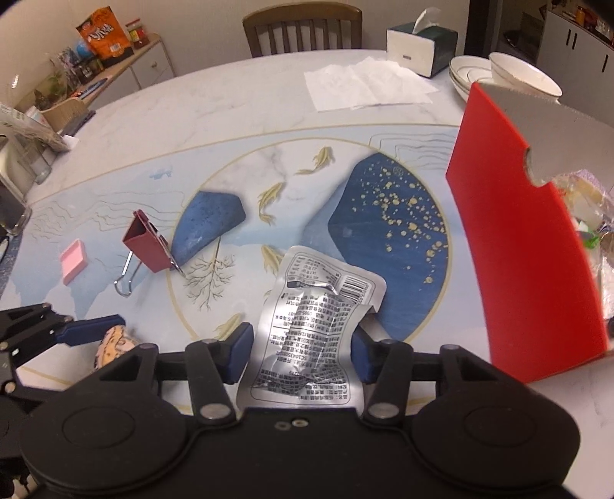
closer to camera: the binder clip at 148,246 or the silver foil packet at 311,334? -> the silver foil packet
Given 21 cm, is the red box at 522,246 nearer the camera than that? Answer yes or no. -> yes
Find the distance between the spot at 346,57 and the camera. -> 42.3 cm
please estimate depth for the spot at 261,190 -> 26.6 cm
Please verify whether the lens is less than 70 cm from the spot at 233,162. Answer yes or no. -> yes
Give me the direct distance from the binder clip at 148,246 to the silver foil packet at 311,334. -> 15.3 cm
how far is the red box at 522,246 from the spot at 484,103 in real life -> 10.5 cm
